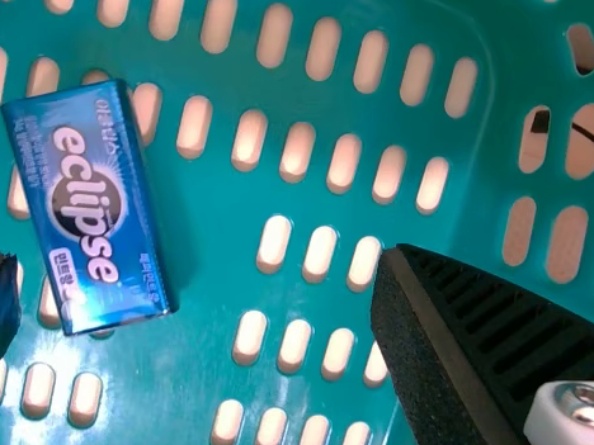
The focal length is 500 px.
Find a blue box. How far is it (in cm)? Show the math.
Location: (72, 137)
Opposite edges: (62, 91), (118, 325)
Size in pixels = √((118 − 62)² + (325 − 91)²) = 241 px
Real size ≈ 8.0 cm
Distance from the camera = focal length × real size / size in pixels = 500 × 8.0 / 241 = 16.6 cm
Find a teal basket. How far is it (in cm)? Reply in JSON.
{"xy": [358, 89], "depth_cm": 17.9}
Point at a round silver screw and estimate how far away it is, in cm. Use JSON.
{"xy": [580, 401], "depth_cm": 6.1}
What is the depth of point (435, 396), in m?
0.08
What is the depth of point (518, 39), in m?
0.17
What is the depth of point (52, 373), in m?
0.18
